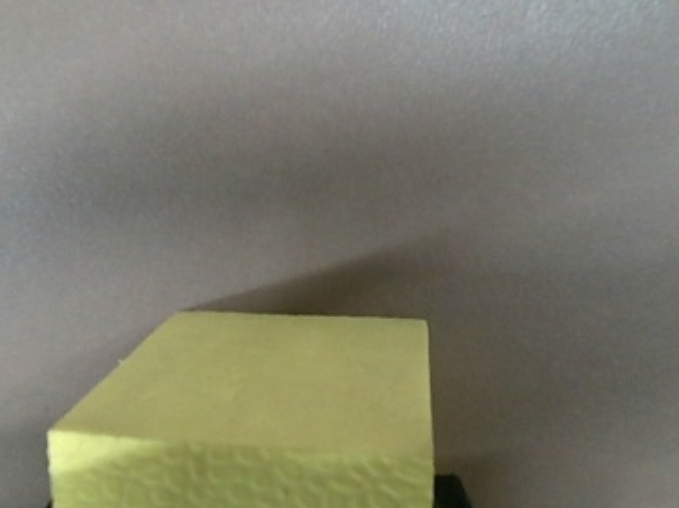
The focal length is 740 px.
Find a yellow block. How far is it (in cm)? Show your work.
Location: (241, 480)
Edge pixels: (54, 500), (431, 500)
Size in the image = 431 - 54 = 377 px
Real size ≈ 5.8 cm
Distance = focal length × real size / size in the image = 740 × 5.8 / 377 = 11.4 cm
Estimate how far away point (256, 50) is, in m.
0.16
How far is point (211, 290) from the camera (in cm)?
17.3
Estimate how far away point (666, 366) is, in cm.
16.3
